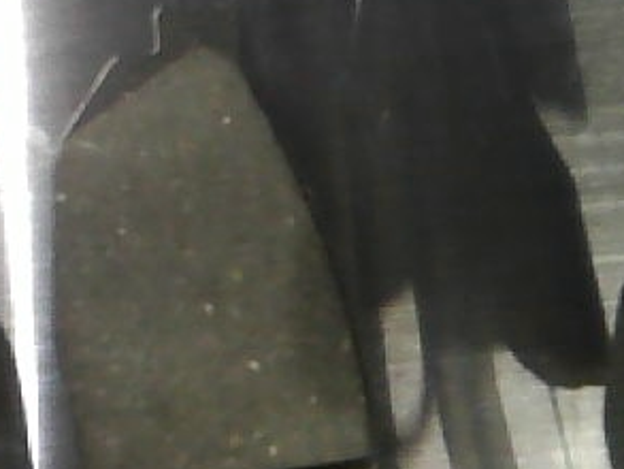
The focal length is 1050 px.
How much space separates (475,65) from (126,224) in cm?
4.7

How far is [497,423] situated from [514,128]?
0.04 meters

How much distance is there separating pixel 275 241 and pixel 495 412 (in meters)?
0.03

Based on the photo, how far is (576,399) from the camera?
0.13m

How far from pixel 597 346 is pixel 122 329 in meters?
0.06

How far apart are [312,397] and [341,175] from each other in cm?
2.6

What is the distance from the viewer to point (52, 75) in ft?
0.41

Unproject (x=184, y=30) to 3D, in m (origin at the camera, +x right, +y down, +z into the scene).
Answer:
(-0.016, -0.025, 0.127)

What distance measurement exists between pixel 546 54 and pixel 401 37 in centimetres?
1.8

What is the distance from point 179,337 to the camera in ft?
0.40

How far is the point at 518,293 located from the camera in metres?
0.13

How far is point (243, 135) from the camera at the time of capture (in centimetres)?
12.5

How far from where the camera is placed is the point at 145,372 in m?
0.12

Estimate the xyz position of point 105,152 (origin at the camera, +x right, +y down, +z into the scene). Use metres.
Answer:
(-0.025, -0.010, 0.124)

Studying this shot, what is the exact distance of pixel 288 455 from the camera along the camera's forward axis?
0.12m

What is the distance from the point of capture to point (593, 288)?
0.432 feet

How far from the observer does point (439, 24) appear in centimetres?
12.9

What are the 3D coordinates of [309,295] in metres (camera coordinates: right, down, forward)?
(0.000, 0.007, 0.125)
